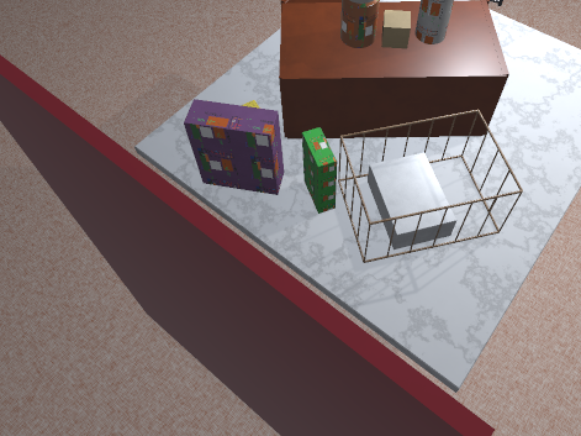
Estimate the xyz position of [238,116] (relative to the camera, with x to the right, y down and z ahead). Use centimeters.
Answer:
(-10.1, -19.6, 103.0)

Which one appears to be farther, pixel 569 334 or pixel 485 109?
pixel 569 334

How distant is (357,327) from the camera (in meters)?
0.494

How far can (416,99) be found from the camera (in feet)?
3.724

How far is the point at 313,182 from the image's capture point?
3.587 feet

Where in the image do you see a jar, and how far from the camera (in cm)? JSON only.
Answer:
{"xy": [436, 6], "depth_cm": 102.8}

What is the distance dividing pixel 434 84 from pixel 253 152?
408 millimetres

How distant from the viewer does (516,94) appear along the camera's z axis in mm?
1302

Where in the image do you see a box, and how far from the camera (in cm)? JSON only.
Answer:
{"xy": [236, 146], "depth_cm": 105.9}

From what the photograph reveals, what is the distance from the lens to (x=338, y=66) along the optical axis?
1.101 meters

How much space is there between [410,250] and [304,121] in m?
0.374

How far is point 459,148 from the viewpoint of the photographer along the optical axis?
1227mm

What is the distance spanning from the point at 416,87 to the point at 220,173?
459mm

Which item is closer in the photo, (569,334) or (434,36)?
(434,36)

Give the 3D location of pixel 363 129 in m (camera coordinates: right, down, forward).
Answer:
(0.170, -0.207, 1.227)

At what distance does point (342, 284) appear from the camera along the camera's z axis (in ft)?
3.536

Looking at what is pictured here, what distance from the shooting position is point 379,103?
1.148 meters

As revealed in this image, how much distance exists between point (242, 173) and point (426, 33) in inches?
19.38

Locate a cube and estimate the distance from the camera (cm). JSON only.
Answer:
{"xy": [396, 29], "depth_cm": 107.5}
